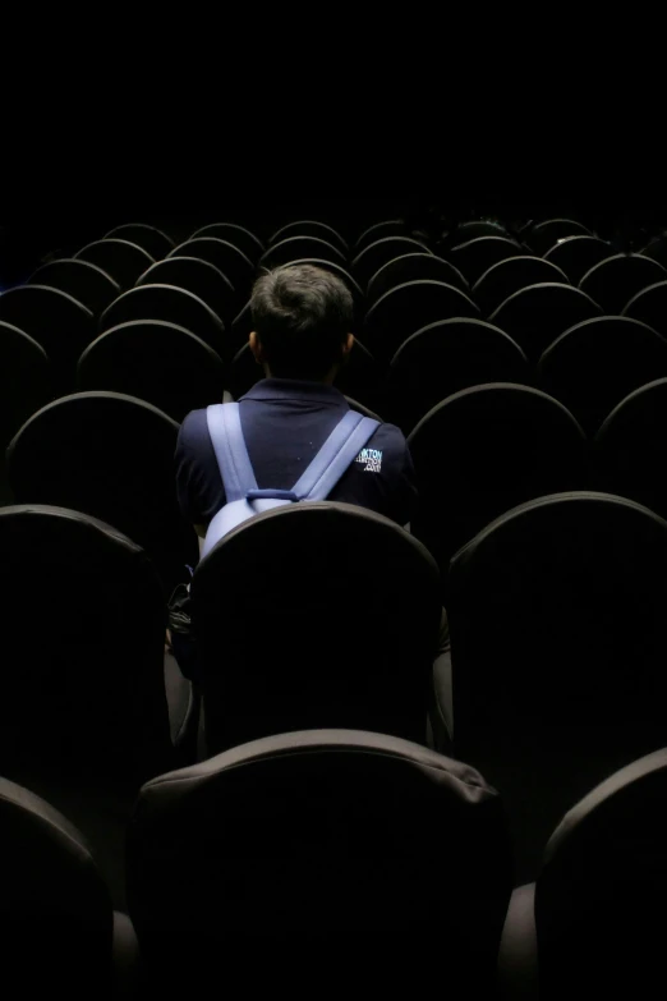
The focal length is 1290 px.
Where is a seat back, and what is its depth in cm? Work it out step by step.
Location: (320, 863)
Endpoints: (128, 859), (507, 867)
Apparent span = √((507 - 128)² + (867 - 859)²) = 379 px
Actual span ≈ 45.2 cm
Distance = focal length · actual span / apparent span = 1290 · 45.2 / 379 = 153.8 cm
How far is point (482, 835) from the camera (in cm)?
154.0
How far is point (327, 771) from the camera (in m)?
1.492
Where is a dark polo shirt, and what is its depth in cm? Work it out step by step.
Location: (290, 450)
Endpoints: (178, 445), (410, 460)
Apparent span = √((410 - 178)² + (460 - 445)²) = 232 px
Actual span ≈ 42.6 cm
Distance = focal length · actual span / apparent span = 1290 · 42.6 / 232 = 236.9 cm
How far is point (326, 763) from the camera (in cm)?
149.0
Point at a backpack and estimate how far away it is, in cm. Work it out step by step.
Location: (271, 499)
Endpoints: (224, 485), (378, 426)
Apparent span = √((378 - 224)² + (485 - 426)²) = 165 px
Actual span ≈ 29.6 cm
Distance = focal length · actual span / apparent span = 1290 · 29.6 / 165 = 231.4 cm
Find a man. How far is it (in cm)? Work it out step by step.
Location: (299, 422)
Endpoints: (268, 272), (441, 744)
Apparent span = √((441 - 268)² + (744 - 272)²) = 503 px
Actual span ≈ 93.7 cm
Distance = focal length · actual span / apparent span = 1290 · 93.7 / 503 = 240.3 cm
